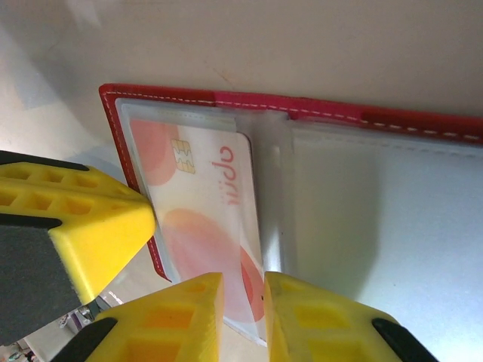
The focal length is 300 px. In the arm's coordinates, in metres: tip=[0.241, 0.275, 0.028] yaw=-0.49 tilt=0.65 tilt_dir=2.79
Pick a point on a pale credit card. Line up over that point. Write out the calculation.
Pale credit card: at (204, 219)
Going straight down, the gripper lands at: (260, 268)
Error right in the image ≈ -0.024 m
Error up in the image ≈ 0.010 m
Image right, in the arm's axes = (cos(yaw), sin(yaw)) = (cos(-0.49), sin(-0.49)) = (0.882, -0.471)
Image up, in the arm's axes = (-sin(yaw), cos(yaw)) = (0.471, 0.882)
Move = error right × image right + error up × image up = -0.024 × (0.882, -0.471) + 0.010 × (0.471, 0.882) = (-0.016, 0.020) m
New position = tip + move = (0.241, 0.275) + (-0.016, 0.020) = (0.225, 0.295) m
Length of the move = √((-0.016)² + 0.020²) = 0.026 m
Lined up to begin with (within 0.02 m)? 0.026 ≥ 0.02, so no
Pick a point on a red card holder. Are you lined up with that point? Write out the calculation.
Red card holder: at (226, 98)
Going straight down, the gripper lands at: (260, 268)
Error right in the image ≈ -0.016 m
Error up in the image ≈ 0.054 m
Image right, in the arm's axes = (cos(yaw), sin(yaw)) = (cos(-0.49), sin(-0.49)) = (0.882, -0.471)
Image up, in the arm's axes = (-sin(yaw), cos(yaw)) = (0.471, 0.882)
Move = error right × image right + error up × image up = -0.016 × (0.882, -0.471) + 0.054 × (0.471, 0.882) = (0.011, 0.055) m
New position = tip + move = (0.241, 0.275) + (0.011, 0.055) = (0.252, 0.330) m
Length of the move = √(0.011² + 0.055²) = 0.056 m
Lined up (within 0.02 m)? 0.056 ≥ 0.02, so no
